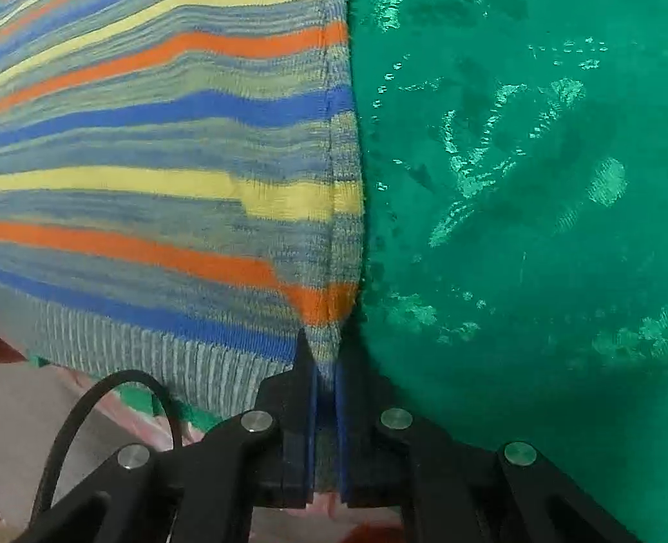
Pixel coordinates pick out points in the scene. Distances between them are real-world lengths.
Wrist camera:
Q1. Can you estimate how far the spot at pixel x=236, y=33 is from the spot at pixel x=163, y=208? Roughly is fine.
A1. about 7 cm

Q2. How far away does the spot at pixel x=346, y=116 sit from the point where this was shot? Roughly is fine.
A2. about 11 cm

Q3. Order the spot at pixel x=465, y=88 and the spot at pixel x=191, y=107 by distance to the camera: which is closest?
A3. the spot at pixel x=465, y=88

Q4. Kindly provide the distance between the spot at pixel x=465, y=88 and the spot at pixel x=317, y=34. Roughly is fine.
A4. about 5 cm

